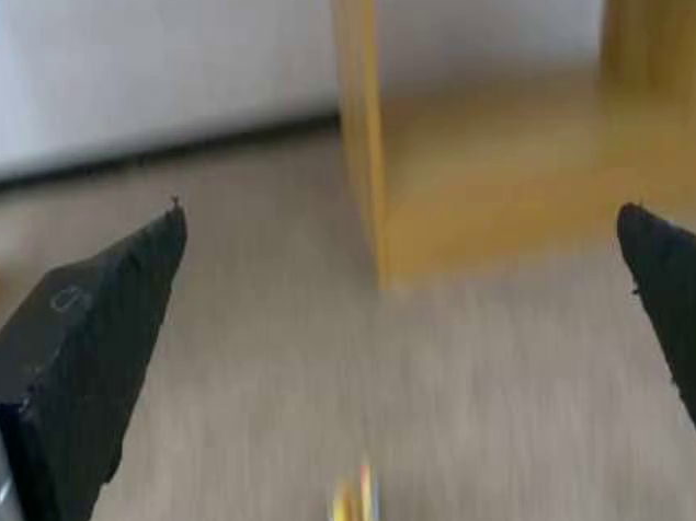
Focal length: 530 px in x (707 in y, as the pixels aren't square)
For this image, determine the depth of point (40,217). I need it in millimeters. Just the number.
1077

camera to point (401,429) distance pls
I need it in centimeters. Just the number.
59.0

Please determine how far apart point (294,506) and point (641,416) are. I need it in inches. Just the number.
14.8

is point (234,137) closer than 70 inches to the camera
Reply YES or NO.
YES

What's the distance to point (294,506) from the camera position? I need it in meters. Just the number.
0.543

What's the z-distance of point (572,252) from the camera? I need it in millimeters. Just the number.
764

